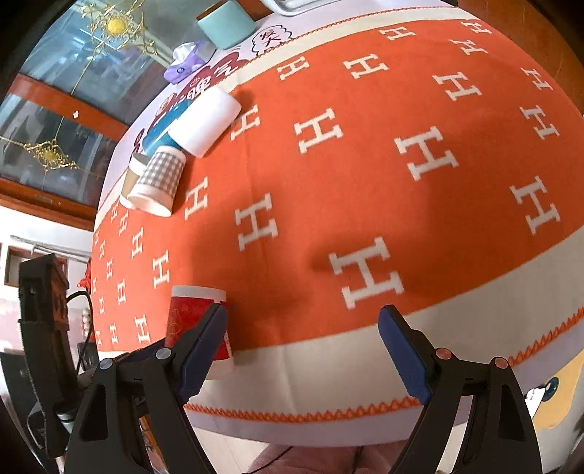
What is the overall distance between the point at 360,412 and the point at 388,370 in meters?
0.045

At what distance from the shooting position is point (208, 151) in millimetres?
279

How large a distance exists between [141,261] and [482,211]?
1.501 ft

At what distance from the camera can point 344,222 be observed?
18.3 cm

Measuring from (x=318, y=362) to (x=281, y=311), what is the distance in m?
0.056

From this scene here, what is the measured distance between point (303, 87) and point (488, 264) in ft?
0.925

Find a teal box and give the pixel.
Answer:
(226, 22)

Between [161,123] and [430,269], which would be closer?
[430,269]

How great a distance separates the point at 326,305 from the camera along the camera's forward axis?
17.8 centimetres

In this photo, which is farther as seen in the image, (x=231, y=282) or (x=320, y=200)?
(x=231, y=282)

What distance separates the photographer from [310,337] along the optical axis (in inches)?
6.99

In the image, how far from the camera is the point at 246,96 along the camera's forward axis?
0.273m

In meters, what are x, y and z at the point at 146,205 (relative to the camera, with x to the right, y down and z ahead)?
(-0.233, -0.068, 0.274)

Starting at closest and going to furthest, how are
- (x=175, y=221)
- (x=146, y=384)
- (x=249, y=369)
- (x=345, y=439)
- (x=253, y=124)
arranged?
(x=146, y=384) → (x=345, y=439) → (x=249, y=369) → (x=253, y=124) → (x=175, y=221)

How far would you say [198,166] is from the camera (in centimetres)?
28.2

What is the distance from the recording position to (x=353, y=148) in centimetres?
19.0

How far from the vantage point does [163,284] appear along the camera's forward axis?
27.2cm

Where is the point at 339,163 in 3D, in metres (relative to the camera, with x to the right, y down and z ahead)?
(0.035, -0.080, 0.194)

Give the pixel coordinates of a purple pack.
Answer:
(186, 61)
